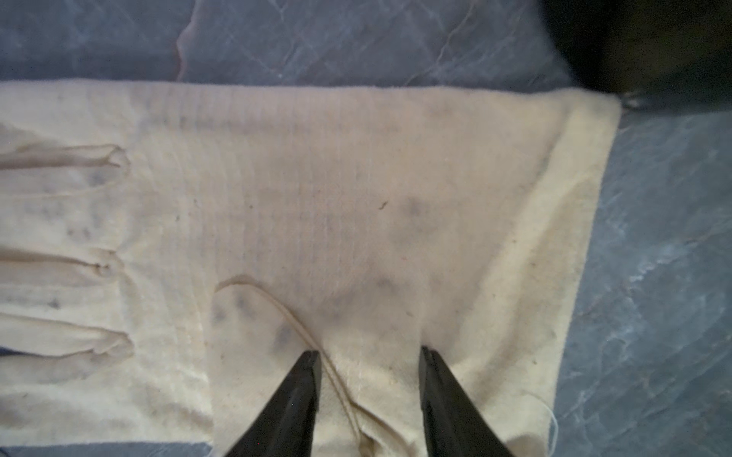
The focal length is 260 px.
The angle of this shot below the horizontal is 78 degrees.
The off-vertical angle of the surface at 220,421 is 85 degrees.
